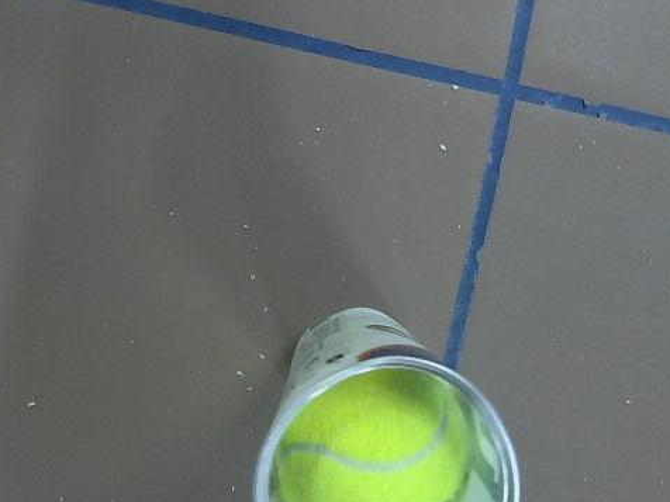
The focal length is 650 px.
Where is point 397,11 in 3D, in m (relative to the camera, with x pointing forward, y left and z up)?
(0.400, -0.039, 0.148)

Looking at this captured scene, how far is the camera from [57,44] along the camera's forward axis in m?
0.397

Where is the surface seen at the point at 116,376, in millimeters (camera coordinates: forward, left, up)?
(401, 133, -76)

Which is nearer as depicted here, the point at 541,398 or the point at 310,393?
the point at 310,393

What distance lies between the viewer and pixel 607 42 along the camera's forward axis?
1.323 feet

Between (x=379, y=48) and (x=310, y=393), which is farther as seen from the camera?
(x=379, y=48)

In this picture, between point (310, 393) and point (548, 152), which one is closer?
point (310, 393)

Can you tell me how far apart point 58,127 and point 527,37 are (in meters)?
0.293

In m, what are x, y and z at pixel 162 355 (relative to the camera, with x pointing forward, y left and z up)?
(0.402, 0.105, -0.063)

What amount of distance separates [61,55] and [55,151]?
0.191ft

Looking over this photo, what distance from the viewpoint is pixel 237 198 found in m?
0.401

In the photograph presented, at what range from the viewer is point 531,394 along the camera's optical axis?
1.332ft

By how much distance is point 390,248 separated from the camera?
15.85 inches

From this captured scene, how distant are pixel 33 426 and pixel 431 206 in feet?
0.910

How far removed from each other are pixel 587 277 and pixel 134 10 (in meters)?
0.324

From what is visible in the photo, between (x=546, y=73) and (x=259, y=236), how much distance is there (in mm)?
205

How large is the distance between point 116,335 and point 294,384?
0.172 metres

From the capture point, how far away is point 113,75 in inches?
15.67

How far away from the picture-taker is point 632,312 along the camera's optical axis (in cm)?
40.7

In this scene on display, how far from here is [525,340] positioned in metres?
0.405

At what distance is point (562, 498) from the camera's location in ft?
1.337
